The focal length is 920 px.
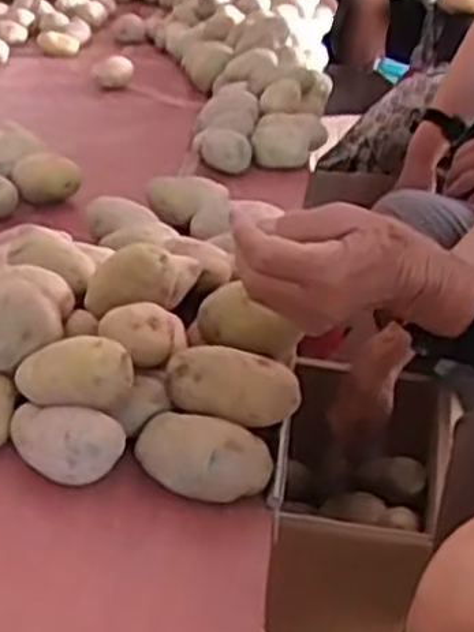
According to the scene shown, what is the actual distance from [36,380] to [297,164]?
64.4cm

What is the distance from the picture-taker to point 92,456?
605 millimetres

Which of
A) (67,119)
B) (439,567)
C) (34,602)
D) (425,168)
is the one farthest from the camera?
(425,168)

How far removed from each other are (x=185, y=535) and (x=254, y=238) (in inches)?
7.66

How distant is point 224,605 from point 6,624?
127mm

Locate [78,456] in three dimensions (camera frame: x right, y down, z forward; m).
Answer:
(-0.104, 0.093, 0.602)

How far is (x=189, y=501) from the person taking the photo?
0.61 metres

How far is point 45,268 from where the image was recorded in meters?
0.75

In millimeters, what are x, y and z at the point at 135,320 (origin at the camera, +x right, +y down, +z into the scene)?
(-72, 3, 654)

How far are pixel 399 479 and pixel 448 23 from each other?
119.7 cm

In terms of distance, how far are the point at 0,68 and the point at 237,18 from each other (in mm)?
389

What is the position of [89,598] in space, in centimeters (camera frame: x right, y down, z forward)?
(-8.8, 16.8, 53.6)

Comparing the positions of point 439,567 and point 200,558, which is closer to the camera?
point 439,567

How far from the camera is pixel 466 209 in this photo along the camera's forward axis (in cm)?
103.3

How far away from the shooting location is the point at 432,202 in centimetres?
102.9

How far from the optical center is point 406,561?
0.82 meters

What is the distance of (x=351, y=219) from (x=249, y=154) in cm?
61.5

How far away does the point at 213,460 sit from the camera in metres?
0.60

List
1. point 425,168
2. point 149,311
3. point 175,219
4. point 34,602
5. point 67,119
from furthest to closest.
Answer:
point 425,168, point 67,119, point 175,219, point 149,311, point 34,602

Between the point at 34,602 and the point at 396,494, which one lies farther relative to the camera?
the point at 396,494

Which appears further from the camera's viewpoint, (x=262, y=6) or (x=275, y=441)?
(x=262, y=6)

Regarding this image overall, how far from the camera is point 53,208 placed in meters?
1.04

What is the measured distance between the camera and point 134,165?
125.3cm
